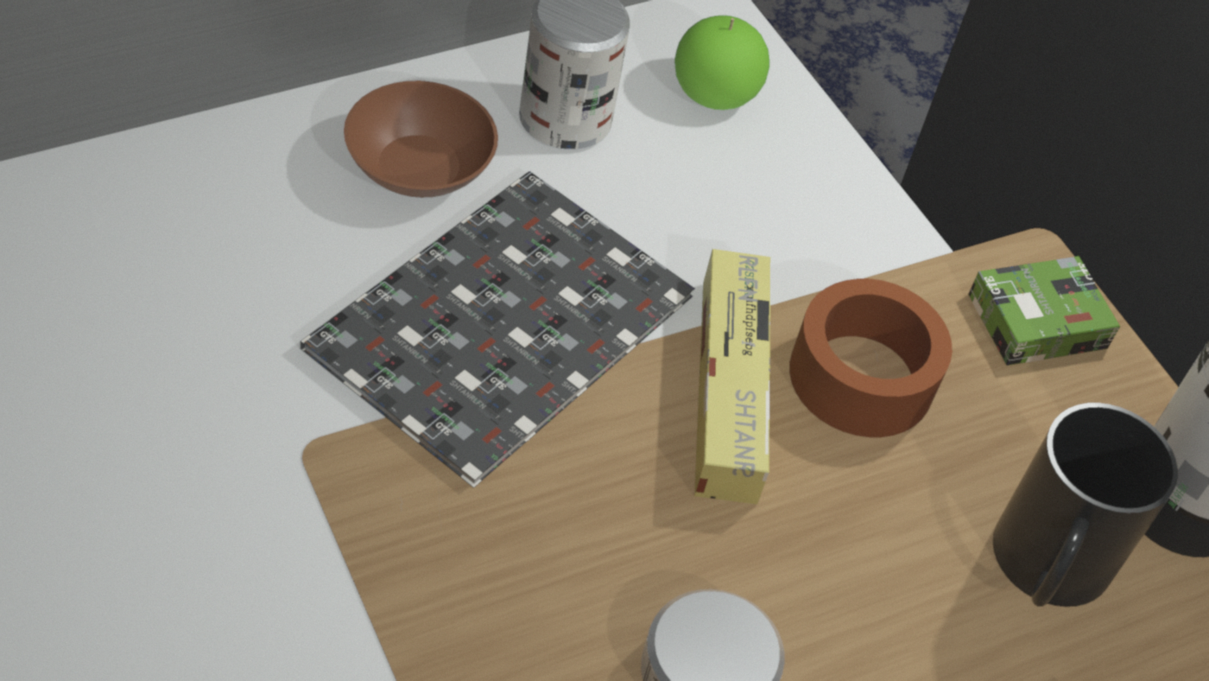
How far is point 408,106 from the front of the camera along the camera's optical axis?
4.399ft

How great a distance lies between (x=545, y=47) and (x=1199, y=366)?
1.687 feet

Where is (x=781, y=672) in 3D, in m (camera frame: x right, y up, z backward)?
(0.108, -0.202, -1.058)

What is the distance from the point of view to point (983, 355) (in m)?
1.282

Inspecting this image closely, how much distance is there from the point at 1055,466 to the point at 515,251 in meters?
0.420

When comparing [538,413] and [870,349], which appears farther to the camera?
[870,349]

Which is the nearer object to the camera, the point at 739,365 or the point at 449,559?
the point at 449,559

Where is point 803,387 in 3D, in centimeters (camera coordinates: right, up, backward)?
(14.0, -3.3, -122.3)

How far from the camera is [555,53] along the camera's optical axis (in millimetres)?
1284

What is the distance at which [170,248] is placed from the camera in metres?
1.246

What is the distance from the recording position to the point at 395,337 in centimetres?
120.8

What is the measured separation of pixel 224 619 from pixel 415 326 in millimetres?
255

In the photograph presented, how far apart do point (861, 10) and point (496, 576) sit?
1941 mm

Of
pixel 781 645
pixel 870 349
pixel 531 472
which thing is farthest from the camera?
pixel 870 349

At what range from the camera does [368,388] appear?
3.864ft

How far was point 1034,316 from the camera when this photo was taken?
1.275 metres

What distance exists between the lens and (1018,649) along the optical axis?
3.698ft
